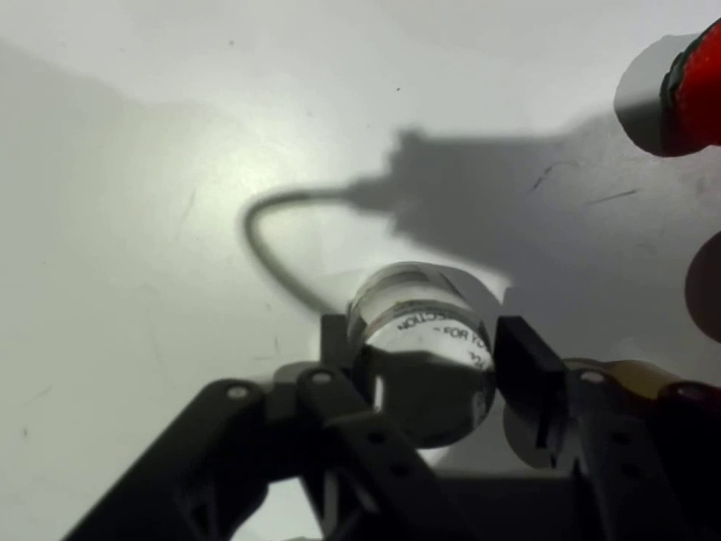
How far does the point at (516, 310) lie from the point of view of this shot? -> About 9.3 in.
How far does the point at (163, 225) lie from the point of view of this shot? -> About 9.2 in.
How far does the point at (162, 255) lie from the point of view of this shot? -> About 9.3 in.
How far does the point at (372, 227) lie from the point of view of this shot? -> About 9.1 in.
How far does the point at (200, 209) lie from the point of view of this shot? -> About 9.2 in.
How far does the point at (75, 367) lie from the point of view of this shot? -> About 9.6 in.
